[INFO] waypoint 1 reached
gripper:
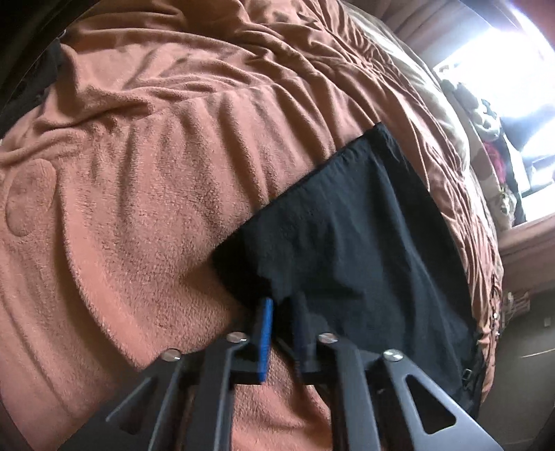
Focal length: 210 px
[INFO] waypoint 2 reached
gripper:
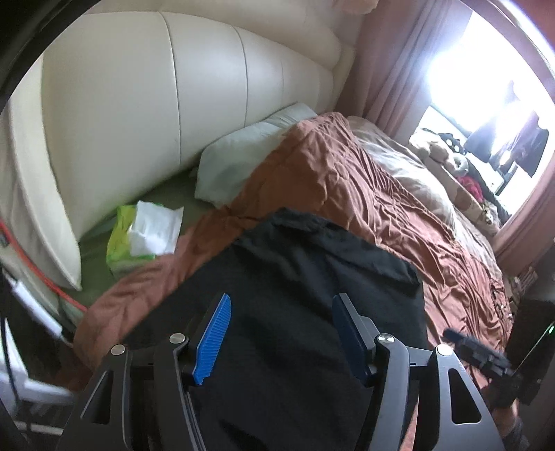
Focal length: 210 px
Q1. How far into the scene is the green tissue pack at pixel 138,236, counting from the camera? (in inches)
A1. About 10.1 inches from the camera.

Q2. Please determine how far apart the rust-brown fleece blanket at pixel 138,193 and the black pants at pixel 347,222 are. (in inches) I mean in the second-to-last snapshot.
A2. About 5.4 inches, straight-line.

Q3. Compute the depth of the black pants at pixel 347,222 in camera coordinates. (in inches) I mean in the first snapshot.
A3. Close to 5.9 inches.

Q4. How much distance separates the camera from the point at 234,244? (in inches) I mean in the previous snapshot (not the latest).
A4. 4.3 inches or so.

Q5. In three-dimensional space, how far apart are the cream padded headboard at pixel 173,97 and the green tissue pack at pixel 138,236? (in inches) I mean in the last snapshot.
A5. Roughly 9.6 inches.

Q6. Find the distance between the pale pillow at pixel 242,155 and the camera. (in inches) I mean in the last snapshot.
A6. About 16.4 inches.

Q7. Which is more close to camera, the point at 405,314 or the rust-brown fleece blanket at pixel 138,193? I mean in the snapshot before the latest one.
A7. Pretty sure it's the rust-brown fleece blanket at pixel 138,193.

